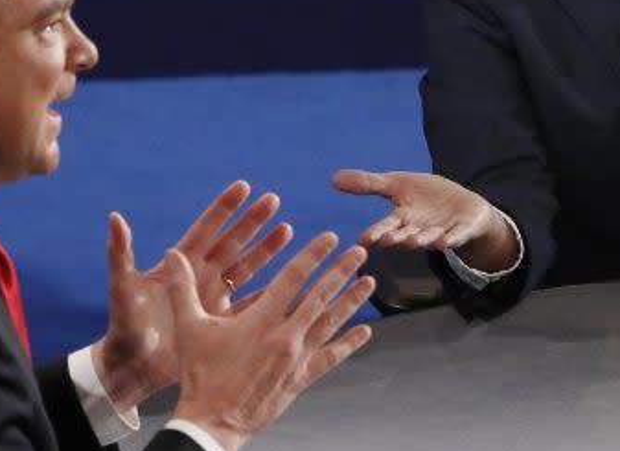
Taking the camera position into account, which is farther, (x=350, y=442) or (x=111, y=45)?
(x=111, y=45)

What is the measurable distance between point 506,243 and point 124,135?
23.4 feet

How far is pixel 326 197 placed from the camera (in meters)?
11.8

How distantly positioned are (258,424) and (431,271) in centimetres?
250

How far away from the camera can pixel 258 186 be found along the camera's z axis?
1192 cm

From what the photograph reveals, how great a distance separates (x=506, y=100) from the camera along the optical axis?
639cm

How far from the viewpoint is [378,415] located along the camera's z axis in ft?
16.7

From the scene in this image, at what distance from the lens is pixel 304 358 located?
401 cm

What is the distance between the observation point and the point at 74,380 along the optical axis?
4559 millimetres

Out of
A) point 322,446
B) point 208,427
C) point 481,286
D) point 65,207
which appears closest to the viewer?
point 208,427

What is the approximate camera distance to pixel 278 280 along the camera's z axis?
13.2 feet

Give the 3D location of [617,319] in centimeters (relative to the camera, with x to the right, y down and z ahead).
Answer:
(37, 11, 569)

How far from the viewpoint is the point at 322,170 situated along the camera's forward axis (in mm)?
12210

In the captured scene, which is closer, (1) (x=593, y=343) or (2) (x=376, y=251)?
(1) (x=593, y=343)

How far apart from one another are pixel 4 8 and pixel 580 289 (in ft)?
7.42

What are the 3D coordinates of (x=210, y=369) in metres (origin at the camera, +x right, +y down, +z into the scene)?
(-0.08, 0.12, 3.99)

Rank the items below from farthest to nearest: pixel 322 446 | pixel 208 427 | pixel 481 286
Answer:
pixel 481 286
pixel 322 446
pixel 208 427

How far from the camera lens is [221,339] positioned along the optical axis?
399 cm

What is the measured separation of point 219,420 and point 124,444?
96 centimetres

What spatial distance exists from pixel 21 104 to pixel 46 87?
1.2 inches

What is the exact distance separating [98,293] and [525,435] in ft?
19.4

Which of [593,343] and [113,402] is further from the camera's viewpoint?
[593,343]

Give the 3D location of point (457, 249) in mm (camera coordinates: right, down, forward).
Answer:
(182, 30, 5762)
